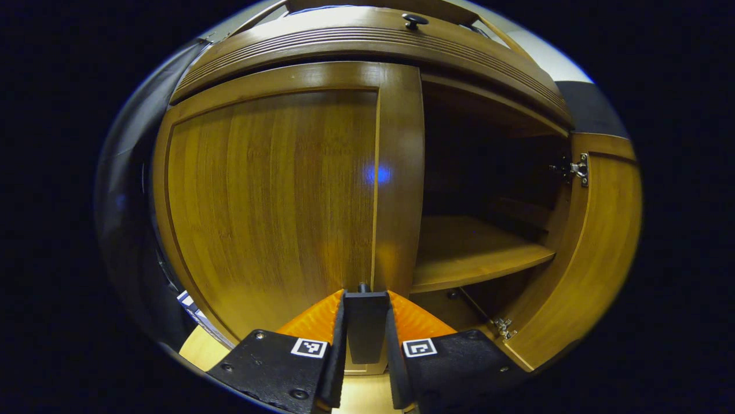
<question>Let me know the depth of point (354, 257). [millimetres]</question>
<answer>132 mm</answer>
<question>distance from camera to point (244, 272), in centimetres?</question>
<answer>12.7 cm</answer>
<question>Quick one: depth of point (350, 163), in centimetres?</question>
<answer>11.6 cm</answer>
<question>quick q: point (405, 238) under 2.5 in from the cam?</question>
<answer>No</answer>
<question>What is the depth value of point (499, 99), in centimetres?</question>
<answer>11.7 cm</answer>
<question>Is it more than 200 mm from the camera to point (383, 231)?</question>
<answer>No</answer>
